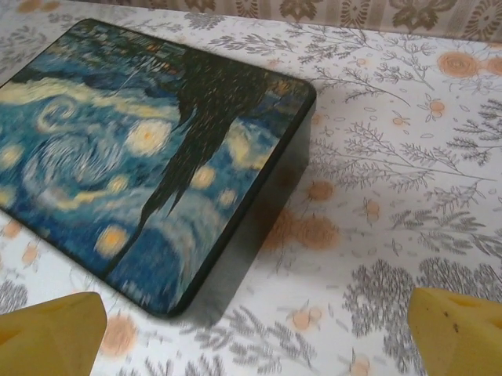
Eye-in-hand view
I need to move sideways to line up with the box near [154, 154], and the move is 6.4 cm left.
In the tool frame, the up-or-down offset from the tool line to the box near [154, 154] is 0.7 cm up.
